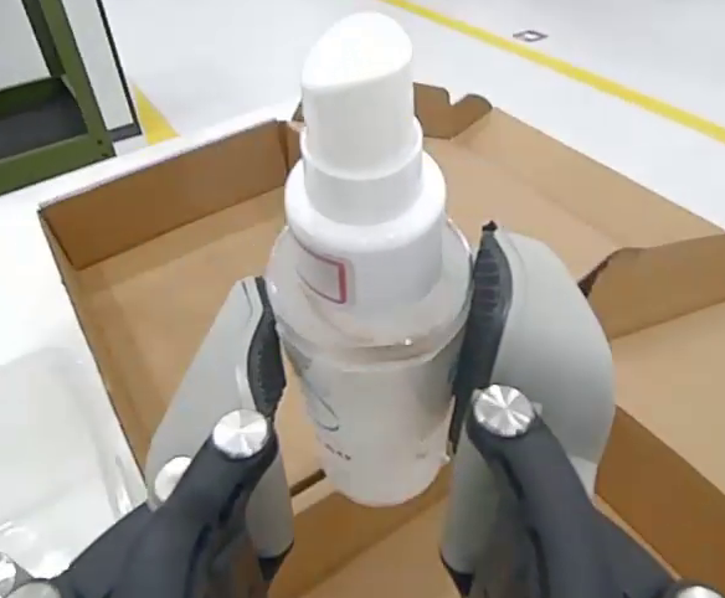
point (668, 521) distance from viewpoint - 10.9 inches
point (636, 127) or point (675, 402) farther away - Point (636, 127)
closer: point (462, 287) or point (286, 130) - Point (462, 287)
